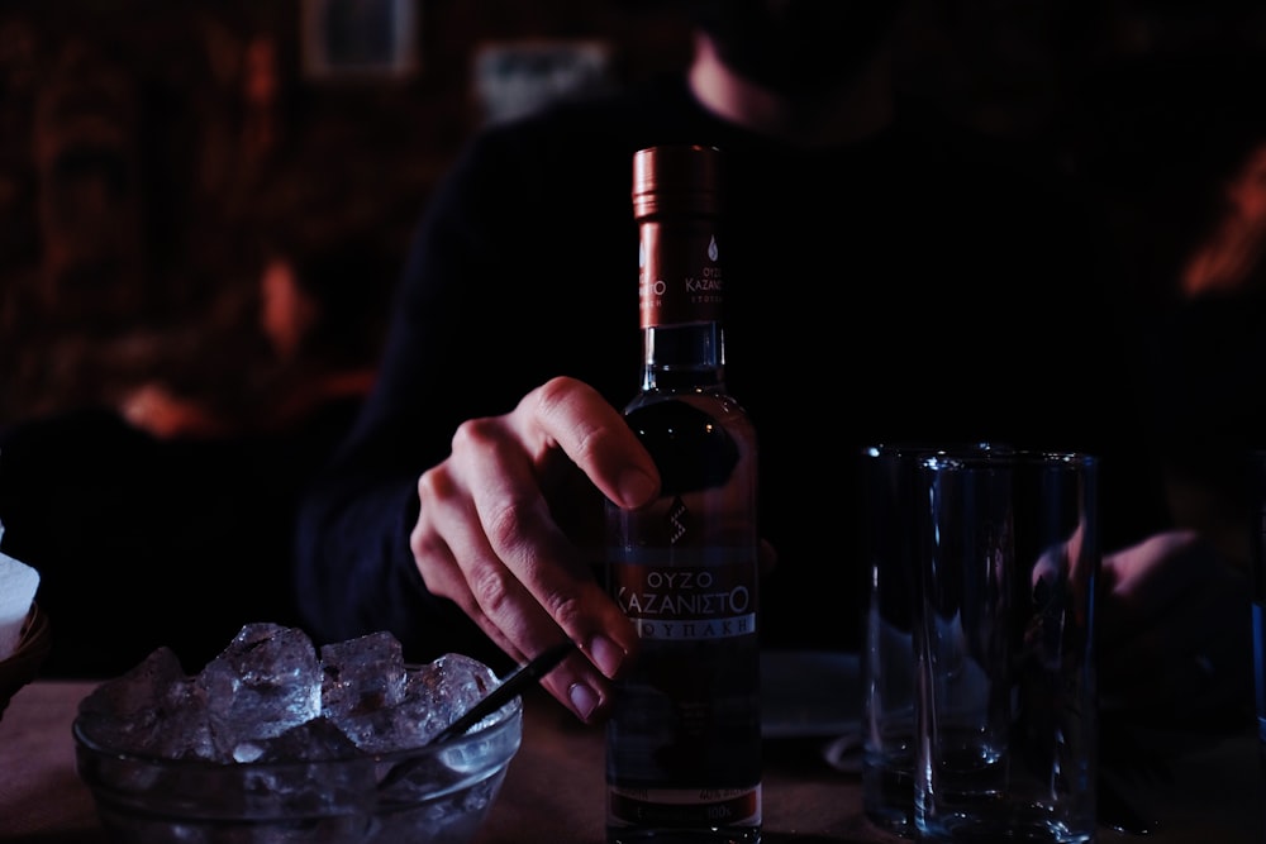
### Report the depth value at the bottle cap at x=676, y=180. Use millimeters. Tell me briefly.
It's 517 mm away.

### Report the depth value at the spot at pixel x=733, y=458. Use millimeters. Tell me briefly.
It's 543 mm away.

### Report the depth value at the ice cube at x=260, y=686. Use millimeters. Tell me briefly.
It's 508 mm away.

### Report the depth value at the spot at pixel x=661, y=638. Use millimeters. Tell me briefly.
It's 526 mm away.

